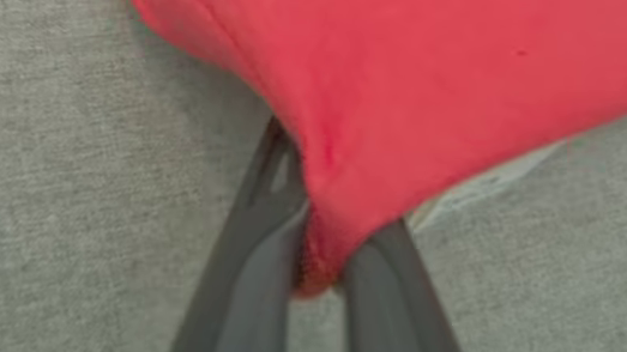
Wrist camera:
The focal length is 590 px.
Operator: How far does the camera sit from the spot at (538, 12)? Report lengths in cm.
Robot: The spot at (538, 12) sits about 16.3 cm away.
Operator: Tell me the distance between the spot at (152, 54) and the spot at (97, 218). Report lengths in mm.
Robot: Close to 43 mm.
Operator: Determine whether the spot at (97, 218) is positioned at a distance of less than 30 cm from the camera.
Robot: yes
